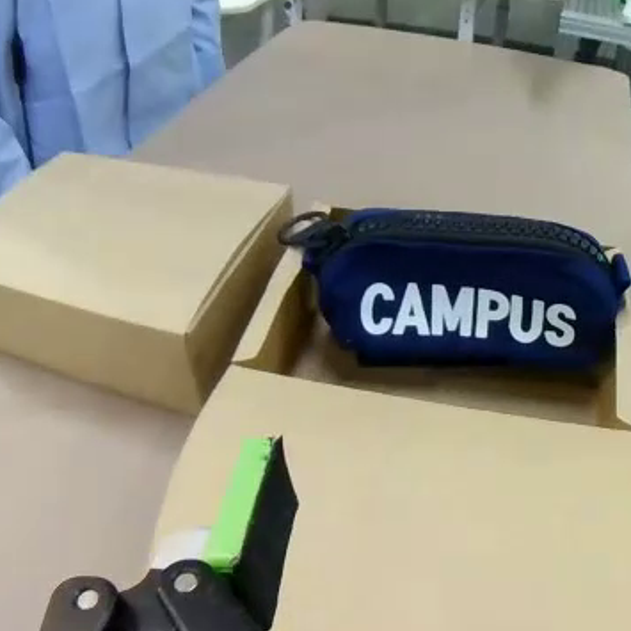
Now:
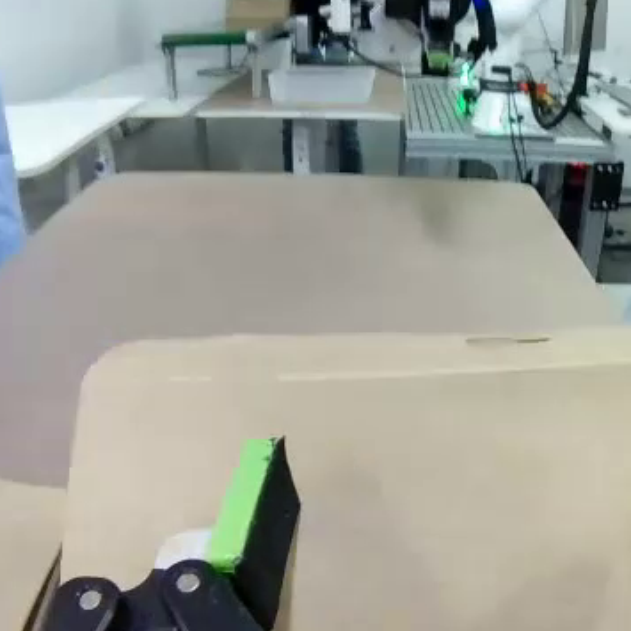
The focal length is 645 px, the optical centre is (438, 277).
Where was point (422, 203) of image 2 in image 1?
[533, 83]
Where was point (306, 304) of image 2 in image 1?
[428, 129]
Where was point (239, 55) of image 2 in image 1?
out of view
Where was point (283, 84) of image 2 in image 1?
out of view
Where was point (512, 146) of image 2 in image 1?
out of view
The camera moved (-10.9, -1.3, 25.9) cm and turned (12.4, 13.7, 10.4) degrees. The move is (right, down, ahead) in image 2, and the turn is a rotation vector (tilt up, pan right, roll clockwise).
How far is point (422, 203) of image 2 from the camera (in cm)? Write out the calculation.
Same point in image 1: (533, 83)
Lens distortion: too large to triangulate
Estimated depth ≈ 74.5 cm
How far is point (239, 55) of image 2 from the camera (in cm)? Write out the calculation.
Same point in image 1: out of view, so can't triangulate
Estimated depth ≈ 195.6 cm
